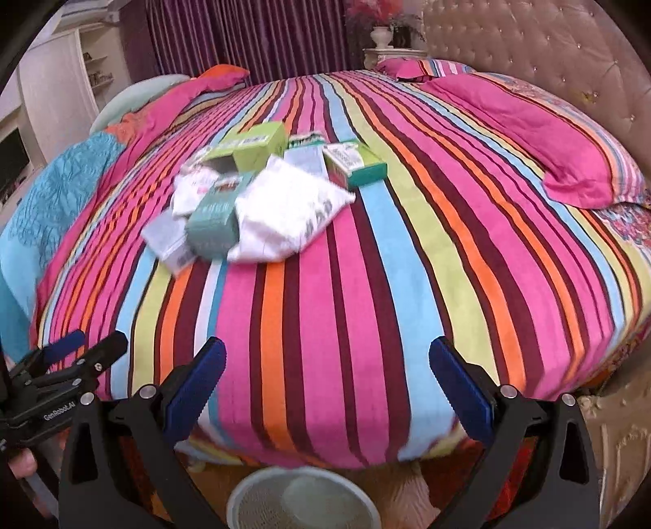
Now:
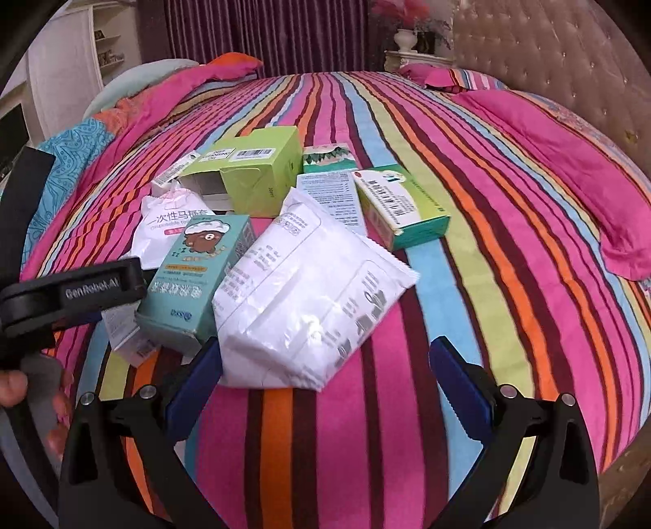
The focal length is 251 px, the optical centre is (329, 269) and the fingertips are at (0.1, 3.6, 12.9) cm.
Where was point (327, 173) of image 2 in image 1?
[304, 148]
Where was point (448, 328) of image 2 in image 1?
[387, 225]
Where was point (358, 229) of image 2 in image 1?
[320, 174]
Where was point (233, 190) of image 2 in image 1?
[242, 164]
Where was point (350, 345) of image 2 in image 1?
[312, 222]
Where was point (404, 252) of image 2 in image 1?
[358, 188]
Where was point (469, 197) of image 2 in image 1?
[413, 155]
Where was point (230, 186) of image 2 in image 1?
[239, 162]
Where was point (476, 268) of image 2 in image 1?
[412, 194]
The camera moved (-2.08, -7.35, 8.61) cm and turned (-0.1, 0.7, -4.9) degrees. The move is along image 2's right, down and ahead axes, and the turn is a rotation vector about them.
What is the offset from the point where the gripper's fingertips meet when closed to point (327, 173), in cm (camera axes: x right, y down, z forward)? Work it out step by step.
Same point in image 1: (304, 148)
Lens distortion: too large to triangulate
Estimated depth ≈ 19.9 cm
Right of the camera ≈ -0.2 cm
Down from the camera ≈ -8.0 cm
Offset = (right, down, depth) − fingertips = (-0.2, -8.0, 19.9) − (0.1, 3.6, 12.9) = (-0.3, -11.6, 7.0) cm
Between the fingers? no
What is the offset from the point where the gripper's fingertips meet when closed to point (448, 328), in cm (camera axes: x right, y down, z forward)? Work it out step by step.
Same point in image 1: (387, 225)
Lens distortion: too large to triangulate
Estimated depth ≈ 14.1 cm
Right of the camera ≈ 7.5 cm
Down from the camera ≈ 3.7 cm
Offset = (right, down, depth) − fingertips = (7.5, 3.7, 14.1) − (0.1, 3.6, 12.9) = (7.4, 0.1, 1.2) cm
Between the fingers? no
